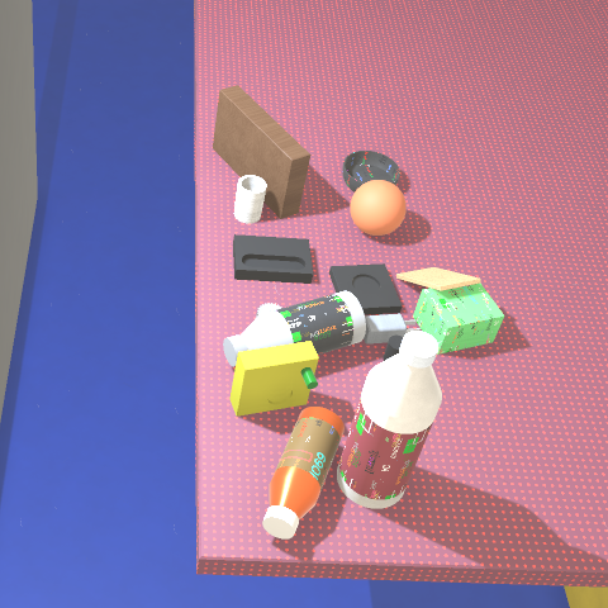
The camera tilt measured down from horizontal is 44°.
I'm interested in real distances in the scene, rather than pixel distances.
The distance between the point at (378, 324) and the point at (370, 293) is 2.6 in.
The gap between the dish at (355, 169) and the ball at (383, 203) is 0.9 in.
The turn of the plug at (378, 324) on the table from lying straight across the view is 14°.
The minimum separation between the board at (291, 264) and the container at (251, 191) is 1.5 in.
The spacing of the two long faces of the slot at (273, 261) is 0.8 in.
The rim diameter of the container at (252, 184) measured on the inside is 1.0 in.
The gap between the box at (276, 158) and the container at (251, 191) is 0.6 in.
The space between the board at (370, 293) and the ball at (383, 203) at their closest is 1.7 in.
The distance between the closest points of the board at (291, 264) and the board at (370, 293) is 0.9 in.
